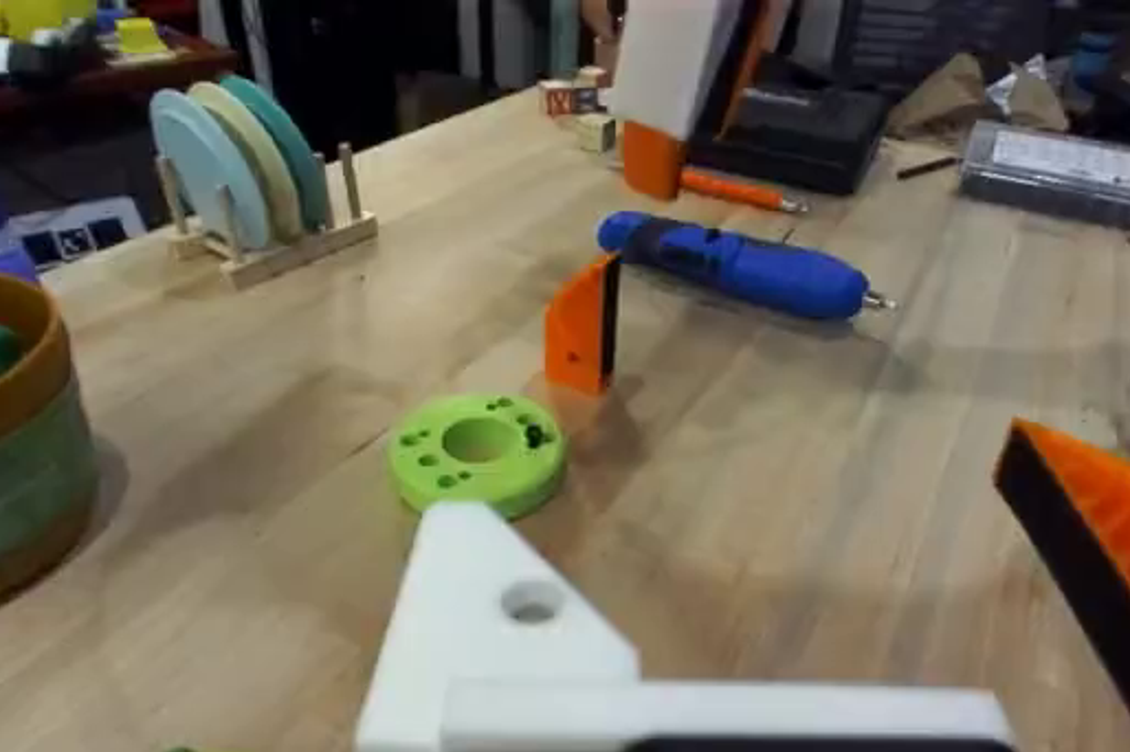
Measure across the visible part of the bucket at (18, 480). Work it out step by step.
Real size ~ 13.8 cm
Edges: (18, 280), (18, 585)
Size in the image = 585 - 280 = 305 px
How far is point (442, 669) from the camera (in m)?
0.135
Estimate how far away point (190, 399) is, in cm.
45.8
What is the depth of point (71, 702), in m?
0.306
